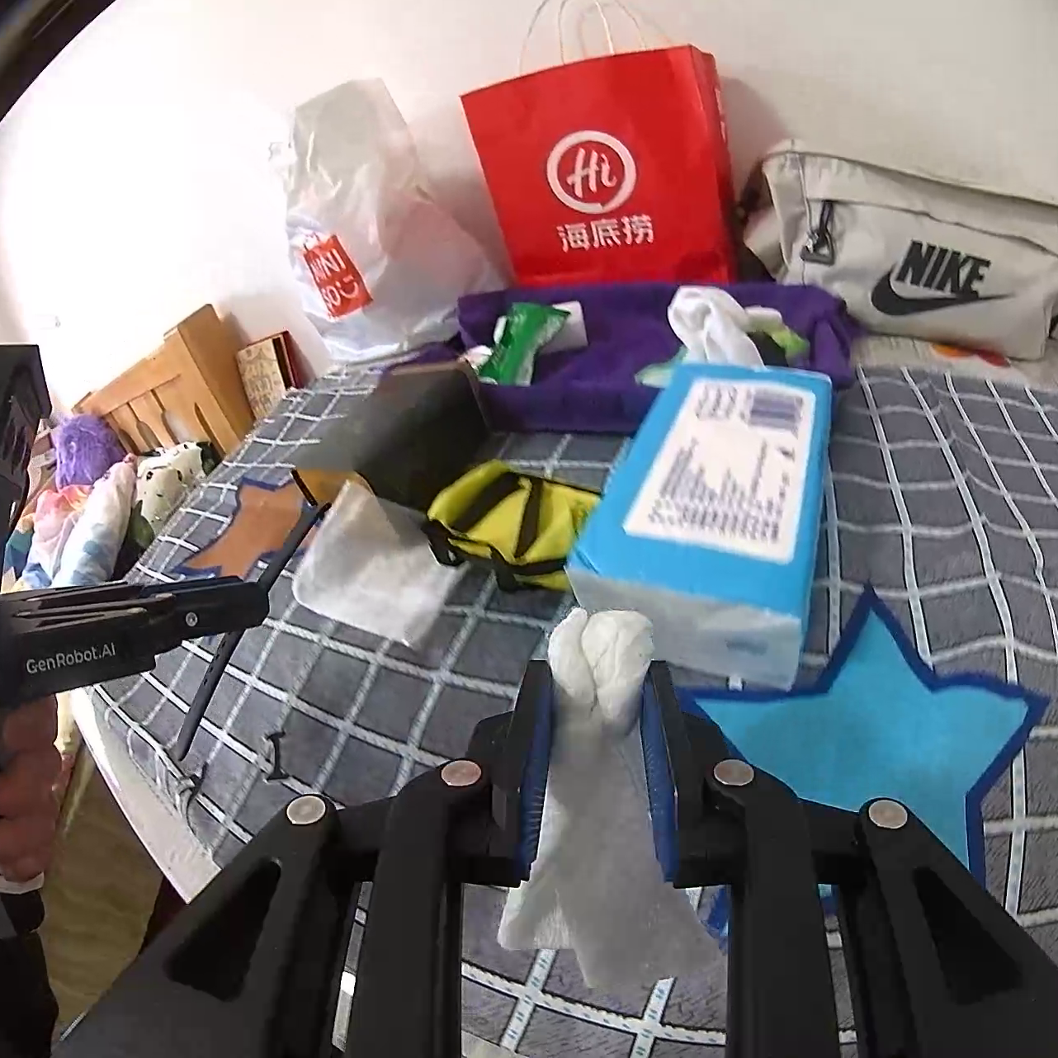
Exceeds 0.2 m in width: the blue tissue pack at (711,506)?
Nope.
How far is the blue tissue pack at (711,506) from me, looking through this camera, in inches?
7.5 in.
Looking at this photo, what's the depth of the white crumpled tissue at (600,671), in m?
0.115 m.
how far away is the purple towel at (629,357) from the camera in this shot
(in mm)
399 mm.
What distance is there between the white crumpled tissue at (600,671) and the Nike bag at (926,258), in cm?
44.1 cm.
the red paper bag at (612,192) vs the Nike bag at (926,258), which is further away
The red paper bag.
